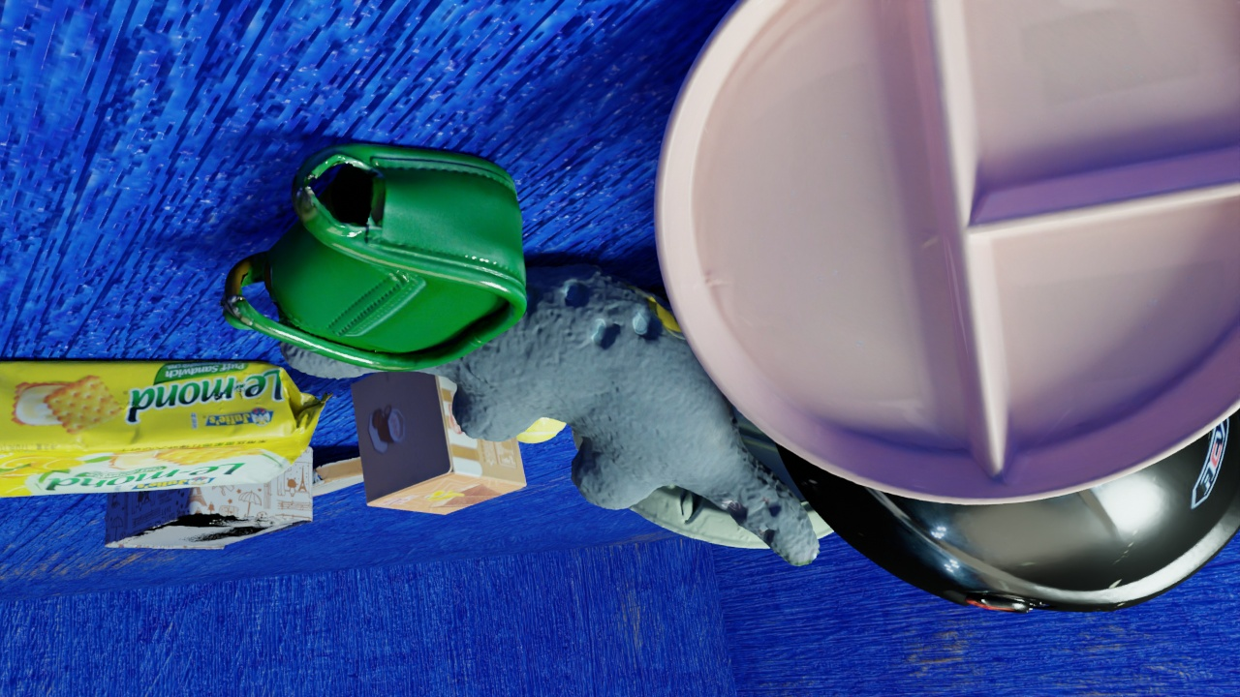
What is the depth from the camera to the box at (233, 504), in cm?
92.9
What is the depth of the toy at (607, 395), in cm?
54.4
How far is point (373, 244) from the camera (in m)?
0.394
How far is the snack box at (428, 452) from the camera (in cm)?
65.1
